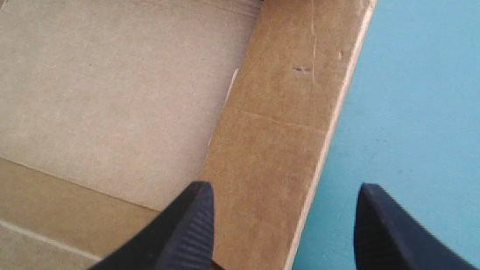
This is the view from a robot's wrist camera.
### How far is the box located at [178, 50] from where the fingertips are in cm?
Looks like 23.1 cm.

